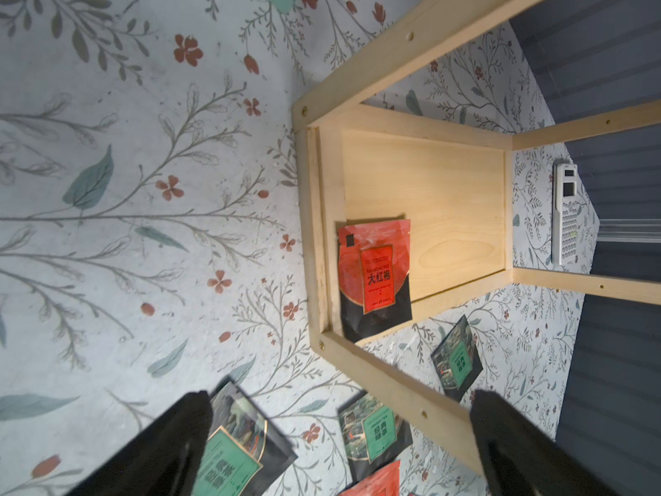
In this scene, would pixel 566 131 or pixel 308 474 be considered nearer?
pixel 308 474

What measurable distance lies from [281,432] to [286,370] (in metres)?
0.046

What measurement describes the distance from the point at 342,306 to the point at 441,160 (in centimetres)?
17.2

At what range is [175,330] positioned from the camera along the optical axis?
177 millimetres

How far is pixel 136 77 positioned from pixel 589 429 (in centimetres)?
89.9

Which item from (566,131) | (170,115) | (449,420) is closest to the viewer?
(449,420)

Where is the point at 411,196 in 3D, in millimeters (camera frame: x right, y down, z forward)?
(75, -45, 255)

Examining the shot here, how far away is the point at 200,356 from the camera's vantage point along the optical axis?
0.609 feet

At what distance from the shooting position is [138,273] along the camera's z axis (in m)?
0.165

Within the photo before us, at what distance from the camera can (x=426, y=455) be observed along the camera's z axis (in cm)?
32.7

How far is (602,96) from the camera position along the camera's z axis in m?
0.435

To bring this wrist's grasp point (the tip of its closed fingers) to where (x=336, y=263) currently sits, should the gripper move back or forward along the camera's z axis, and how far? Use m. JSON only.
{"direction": "forward", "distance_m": 0.115}

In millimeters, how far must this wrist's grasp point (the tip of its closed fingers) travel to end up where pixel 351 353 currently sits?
87

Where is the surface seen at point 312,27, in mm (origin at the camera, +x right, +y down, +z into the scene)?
(-14, -160, 216)

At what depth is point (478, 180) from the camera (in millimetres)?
314

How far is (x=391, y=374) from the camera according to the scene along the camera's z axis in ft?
0.501

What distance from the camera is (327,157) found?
20.3 centimetres

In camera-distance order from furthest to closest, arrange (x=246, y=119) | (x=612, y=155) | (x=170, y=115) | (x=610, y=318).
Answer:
(x=610, y=318) > (x=612, y=155) > (x=246, y=119) > (x=170, y=115)

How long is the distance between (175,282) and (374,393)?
137 millimetres

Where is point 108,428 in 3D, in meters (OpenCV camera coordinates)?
(-0.126, 0.096, 0.161)

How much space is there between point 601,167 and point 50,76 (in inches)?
31.99

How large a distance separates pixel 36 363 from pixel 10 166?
9.2 cm

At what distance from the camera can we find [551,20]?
37.8 centimetres

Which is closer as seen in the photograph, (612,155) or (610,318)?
(612,155)

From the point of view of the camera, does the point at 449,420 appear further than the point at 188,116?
No

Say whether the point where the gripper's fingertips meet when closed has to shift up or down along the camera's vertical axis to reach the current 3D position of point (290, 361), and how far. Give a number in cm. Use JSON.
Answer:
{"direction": "down", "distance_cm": 3.4}

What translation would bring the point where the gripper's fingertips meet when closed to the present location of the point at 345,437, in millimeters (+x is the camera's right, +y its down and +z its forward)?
(11, 112, 158)
